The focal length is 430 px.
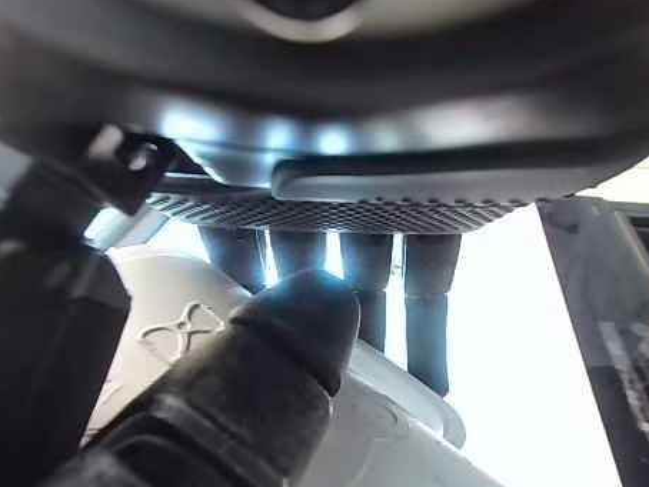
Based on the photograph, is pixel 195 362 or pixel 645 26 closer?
pixel 645 26

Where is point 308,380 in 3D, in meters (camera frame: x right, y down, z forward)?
(-0.003, 0.025, 0.075)

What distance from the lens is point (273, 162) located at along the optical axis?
0.063m

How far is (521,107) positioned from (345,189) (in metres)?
0.026

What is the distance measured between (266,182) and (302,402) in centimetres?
3.7

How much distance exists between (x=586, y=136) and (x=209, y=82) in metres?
0.045

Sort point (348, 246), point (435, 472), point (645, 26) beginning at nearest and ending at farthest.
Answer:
point (645, 26) < point (435, 472) < point (348, 246)

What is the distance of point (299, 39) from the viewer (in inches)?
1.84

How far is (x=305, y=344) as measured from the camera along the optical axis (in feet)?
0.255

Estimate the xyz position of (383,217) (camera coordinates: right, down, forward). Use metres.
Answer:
(0.012, -0.005, 0.088)

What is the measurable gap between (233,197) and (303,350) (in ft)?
0.109

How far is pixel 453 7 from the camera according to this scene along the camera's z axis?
0.042 m

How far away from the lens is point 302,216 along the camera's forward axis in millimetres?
89

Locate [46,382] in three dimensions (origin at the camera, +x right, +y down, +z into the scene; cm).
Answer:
(-3.5, 1.8, 5.6)

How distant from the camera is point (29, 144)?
0.178 ft

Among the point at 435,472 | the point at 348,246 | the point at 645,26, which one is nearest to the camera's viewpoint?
the point at 645,26

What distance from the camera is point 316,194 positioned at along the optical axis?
67 millimetres

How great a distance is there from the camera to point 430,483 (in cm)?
8.3

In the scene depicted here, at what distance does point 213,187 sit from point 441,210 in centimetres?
4.2

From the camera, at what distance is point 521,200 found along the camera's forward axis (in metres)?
0.065

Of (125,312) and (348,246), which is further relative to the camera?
(348,246)

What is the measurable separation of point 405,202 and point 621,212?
2.049 feet

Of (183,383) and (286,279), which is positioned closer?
(183,383)
